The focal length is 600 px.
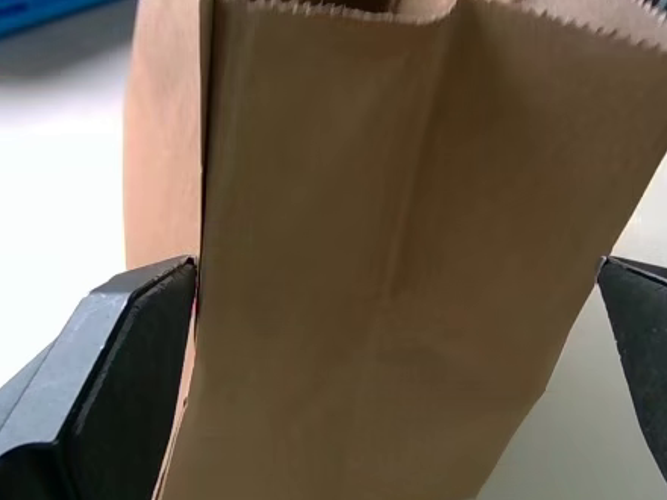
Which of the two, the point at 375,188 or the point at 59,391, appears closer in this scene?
the point at 59,391

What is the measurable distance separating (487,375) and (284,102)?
0.276ft

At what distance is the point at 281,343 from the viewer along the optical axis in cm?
10.9

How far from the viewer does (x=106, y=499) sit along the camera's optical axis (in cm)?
6.8

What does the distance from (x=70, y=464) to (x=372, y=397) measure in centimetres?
7.5

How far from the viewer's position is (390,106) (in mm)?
90

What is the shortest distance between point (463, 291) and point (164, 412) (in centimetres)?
6.0

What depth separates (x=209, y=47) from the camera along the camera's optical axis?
0.255 feet

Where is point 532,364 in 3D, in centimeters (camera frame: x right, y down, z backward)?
(4.7, 2.7, -13.9)

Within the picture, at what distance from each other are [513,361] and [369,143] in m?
0.07

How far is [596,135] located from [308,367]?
6.7 centimetres

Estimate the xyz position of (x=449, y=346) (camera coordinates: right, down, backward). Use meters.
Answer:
(0.025, 0.020, -0.126)

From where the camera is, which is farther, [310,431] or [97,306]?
[310,431]

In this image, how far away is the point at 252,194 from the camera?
0.294 ft

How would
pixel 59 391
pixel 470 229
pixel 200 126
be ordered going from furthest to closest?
pixel 470 229
pixel 200 126
pixel 59 391

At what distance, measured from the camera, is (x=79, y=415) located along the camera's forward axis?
63mm

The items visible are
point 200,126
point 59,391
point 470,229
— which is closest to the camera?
point 59,391

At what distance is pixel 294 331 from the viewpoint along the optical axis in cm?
10.8

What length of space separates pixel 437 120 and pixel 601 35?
2.8cm

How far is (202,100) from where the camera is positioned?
83mm

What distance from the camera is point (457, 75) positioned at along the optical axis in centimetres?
9.0

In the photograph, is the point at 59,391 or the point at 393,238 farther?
the point at 393,238

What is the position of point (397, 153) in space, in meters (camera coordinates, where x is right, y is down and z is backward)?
(0.010, -0.016, -0.096)
